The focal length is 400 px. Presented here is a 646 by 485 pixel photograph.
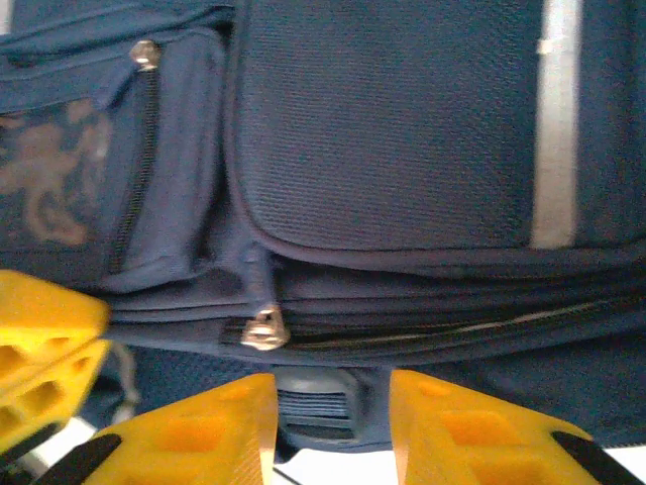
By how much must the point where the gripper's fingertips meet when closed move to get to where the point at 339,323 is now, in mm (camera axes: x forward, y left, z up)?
(38, -4, 9)

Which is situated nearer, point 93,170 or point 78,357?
point 78,357

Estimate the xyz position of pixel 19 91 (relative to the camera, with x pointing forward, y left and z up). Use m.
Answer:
(0.212, 0.163, 0.084)

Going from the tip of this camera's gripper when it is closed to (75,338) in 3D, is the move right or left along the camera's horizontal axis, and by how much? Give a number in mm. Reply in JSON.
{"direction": "left", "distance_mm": 88}

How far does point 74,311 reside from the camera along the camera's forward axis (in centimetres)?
14.0

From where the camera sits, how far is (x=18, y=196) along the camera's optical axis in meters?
0.202

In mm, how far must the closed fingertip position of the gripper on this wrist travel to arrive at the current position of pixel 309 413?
54

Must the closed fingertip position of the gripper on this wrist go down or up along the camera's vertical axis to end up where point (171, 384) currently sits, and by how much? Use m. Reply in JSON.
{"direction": "down", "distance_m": 0.024}

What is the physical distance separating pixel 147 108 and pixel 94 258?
0.230 feet

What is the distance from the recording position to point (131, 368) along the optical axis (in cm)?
17.6

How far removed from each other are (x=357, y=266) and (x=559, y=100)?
0.261ft

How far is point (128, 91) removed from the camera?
0.185 meters

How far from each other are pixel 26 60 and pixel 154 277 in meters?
0.166

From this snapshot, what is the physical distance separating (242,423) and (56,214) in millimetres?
172

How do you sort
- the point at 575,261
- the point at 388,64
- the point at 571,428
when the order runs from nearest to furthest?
1. the point at 571,428
2. the point at 575,261
3. the point at 388,64

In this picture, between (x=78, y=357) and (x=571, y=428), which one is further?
(x=78, y=357)

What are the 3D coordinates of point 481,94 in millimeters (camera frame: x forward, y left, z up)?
(128, -51, 49)

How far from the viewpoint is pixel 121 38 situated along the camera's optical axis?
0.636 ft

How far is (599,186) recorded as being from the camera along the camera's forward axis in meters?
0.114

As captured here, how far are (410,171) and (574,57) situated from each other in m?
0.059

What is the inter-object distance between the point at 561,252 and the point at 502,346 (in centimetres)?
3.2

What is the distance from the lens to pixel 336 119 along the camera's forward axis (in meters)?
0.138

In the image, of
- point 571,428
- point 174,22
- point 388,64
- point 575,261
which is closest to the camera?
point 571,428

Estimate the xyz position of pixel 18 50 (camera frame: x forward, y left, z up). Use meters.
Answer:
(0.213, 0.164, 0.106)

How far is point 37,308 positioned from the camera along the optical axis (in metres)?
0.132

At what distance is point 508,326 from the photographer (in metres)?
0.116

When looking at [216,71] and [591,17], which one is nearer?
[591,17]
